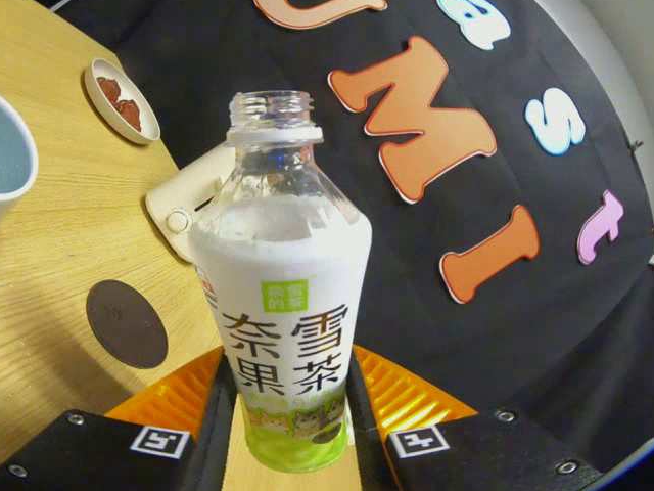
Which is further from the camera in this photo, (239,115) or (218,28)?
(218,28)

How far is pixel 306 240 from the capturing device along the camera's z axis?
0.08 m

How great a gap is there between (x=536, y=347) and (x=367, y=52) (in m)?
0.99

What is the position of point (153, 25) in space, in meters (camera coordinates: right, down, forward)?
(-0.426, -0.628, 0.579)

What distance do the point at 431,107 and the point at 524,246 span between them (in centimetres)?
44.1

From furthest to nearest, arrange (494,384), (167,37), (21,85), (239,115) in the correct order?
1. (494,384)
2. (167,37)
3. (21,85)
4. (239,115)

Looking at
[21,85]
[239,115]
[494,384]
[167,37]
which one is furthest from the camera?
[494,384]

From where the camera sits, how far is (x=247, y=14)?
1.971ft

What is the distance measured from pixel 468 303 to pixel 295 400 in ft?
2.34

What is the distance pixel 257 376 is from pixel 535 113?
3.122 ft

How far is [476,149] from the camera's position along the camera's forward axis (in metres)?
0.68

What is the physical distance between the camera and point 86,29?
55.3 centimetres

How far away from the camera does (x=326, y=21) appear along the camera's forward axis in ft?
2.02

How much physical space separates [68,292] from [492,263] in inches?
30.85

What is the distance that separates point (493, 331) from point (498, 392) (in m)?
0.25

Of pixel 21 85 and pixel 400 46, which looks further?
pixel 400 46

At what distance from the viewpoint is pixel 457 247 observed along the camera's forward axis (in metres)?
0.71

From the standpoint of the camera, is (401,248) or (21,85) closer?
(21,85)

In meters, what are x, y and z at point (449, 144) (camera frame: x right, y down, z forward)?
(0.272, -0.243, 0.668)

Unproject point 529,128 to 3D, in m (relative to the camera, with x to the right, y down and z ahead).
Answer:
(0.538, -0.324, 0.704)

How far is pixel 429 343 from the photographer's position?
28.93 inches

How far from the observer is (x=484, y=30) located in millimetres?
670

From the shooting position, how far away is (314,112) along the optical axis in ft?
2.10
